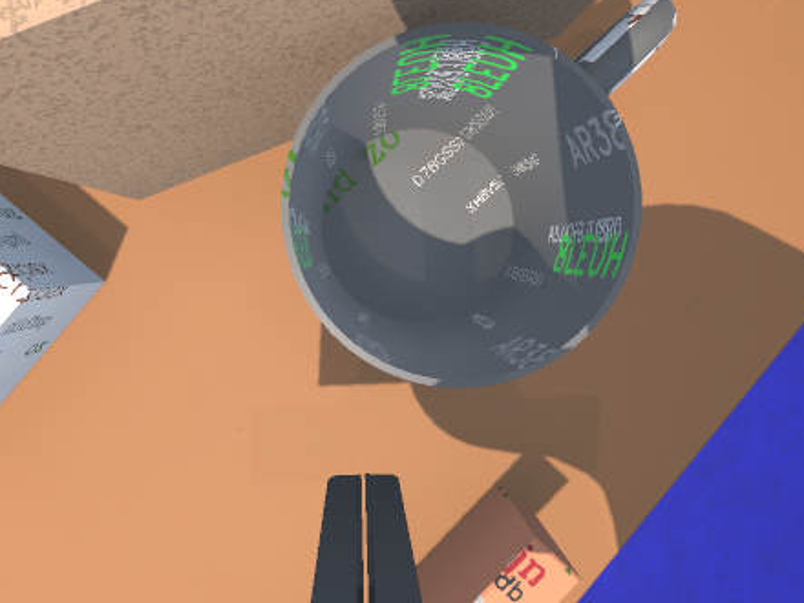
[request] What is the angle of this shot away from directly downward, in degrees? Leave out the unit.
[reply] 7
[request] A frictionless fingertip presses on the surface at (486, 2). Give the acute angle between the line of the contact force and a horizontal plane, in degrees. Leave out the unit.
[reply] 0
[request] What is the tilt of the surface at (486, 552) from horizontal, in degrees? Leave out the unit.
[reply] 90
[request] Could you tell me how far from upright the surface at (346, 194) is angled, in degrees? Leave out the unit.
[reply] 90
